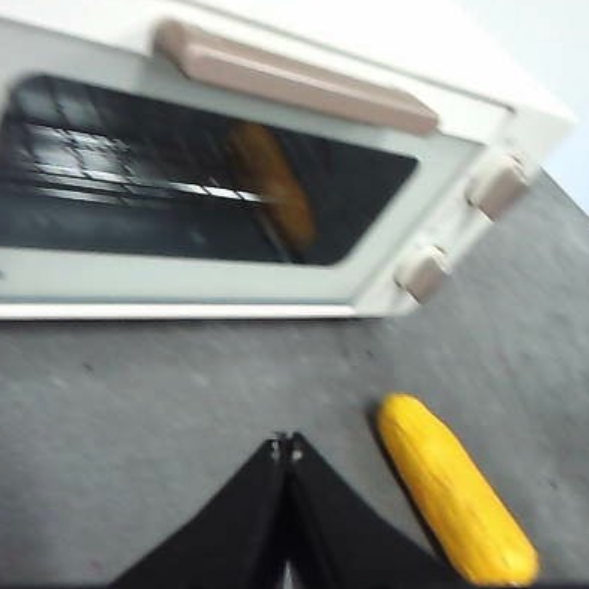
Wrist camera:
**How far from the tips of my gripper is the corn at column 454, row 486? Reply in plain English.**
Measured from the fingertips, the corn at column 454, row 486 is 10.9 in away.

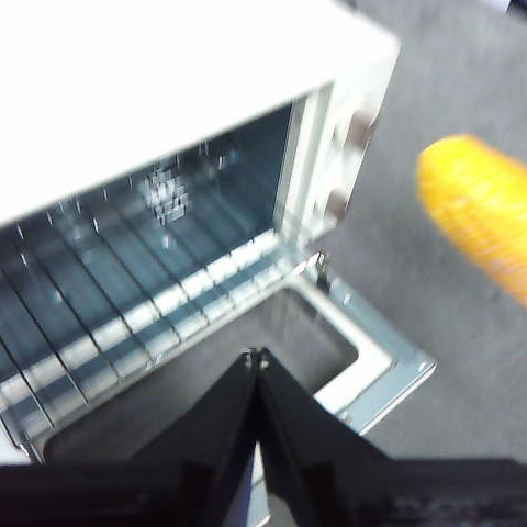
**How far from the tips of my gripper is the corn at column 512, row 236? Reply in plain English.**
Measured from the fingertips, the corn at column 512, row 236 is 6.1 in away.

